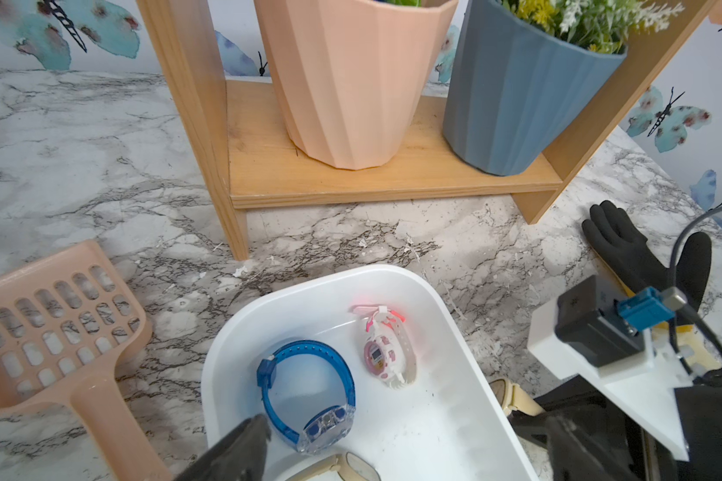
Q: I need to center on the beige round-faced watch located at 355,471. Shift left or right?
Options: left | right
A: left
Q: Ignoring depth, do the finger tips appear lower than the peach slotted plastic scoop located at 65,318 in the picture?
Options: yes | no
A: yes
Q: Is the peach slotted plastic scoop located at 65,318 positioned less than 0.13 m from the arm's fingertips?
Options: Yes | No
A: No
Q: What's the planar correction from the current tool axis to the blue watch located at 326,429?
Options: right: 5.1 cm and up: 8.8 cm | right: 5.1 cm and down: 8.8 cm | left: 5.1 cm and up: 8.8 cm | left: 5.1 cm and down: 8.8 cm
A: left: 5.1 cm and down: 8.8 cm
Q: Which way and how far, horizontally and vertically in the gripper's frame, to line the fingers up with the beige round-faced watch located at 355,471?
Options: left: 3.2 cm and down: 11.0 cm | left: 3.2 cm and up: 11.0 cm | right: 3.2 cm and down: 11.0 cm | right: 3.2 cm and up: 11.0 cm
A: left: 3.2 cm and down: 11.0 cm
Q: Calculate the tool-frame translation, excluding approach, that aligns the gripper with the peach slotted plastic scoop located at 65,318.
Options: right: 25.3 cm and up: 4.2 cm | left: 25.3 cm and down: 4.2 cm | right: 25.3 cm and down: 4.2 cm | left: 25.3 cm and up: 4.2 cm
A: left: 25.3 cm and down: 4.2 cm
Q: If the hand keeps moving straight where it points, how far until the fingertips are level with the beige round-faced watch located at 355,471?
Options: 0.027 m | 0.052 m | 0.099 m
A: 0.052 m
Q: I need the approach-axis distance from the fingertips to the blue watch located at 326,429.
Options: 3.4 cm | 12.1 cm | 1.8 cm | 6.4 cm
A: 6.4 cm
